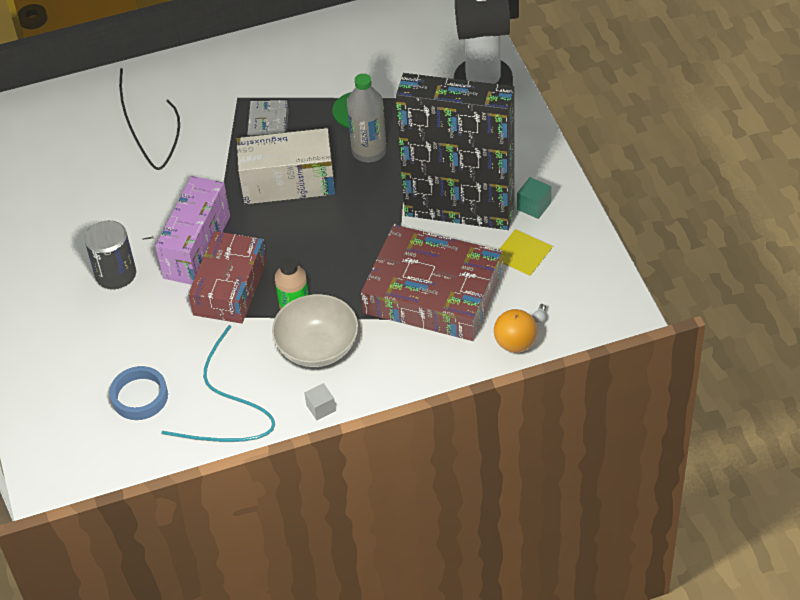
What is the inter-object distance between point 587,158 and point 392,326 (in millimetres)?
1392

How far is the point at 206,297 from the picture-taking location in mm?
3036

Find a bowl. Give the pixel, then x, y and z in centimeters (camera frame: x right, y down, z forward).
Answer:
(315,330), at (-14.6, 5.3, 304.9)

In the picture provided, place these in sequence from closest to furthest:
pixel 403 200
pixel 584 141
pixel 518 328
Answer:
1. pixel 518 328
2. pixel 403 200
3. pixel 584 141

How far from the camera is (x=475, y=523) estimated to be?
122.09 inches

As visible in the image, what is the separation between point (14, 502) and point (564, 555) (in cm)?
103.3

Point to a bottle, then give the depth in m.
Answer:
(366, 121), 3.214 m

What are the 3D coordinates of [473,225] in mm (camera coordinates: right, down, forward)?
(132, -134, 3186)

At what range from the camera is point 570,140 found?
14.253 feet

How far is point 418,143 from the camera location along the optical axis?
305.1cm

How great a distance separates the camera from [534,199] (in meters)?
3.16

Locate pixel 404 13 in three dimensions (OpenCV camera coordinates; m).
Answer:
(0.009, -0.575, 3.552)

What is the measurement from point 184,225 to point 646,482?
0.94 meters

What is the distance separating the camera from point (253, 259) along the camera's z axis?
3.08 metres

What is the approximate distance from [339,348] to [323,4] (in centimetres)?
87.1

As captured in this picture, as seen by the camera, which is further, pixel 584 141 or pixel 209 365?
pixel 584 141

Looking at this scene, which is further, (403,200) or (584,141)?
(584,141)

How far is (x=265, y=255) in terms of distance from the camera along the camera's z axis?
3143 mm

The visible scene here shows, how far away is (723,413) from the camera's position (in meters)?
3.81
